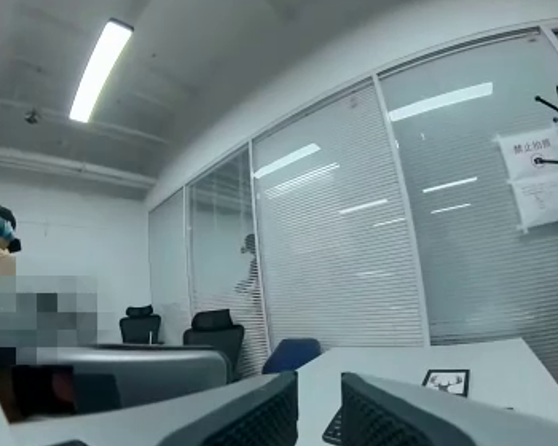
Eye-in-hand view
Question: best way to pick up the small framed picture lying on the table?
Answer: Grip it gently by its edges

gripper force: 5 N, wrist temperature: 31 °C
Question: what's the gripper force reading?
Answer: 5 N

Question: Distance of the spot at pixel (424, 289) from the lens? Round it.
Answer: 103 cm.

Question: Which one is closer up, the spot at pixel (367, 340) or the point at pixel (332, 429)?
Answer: The point at pixel (332, 429).

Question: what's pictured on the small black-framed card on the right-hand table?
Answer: A dark antlered deer head

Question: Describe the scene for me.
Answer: An office-like room with white walls, a lit ceiling lamp and a row of glass partitions with blinds. White tables run along the foreground, with office chairs behind them and two dark ribbed gripper fingers at the bottom edge. Part of the left side is pixelated, and a person seems to be partly in view there.

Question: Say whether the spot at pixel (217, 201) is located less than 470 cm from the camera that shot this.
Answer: Yes.

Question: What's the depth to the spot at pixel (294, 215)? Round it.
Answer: 165 cm.

